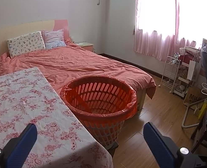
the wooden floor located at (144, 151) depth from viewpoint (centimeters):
100
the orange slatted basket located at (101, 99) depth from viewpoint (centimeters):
63
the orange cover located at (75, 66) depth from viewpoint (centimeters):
146
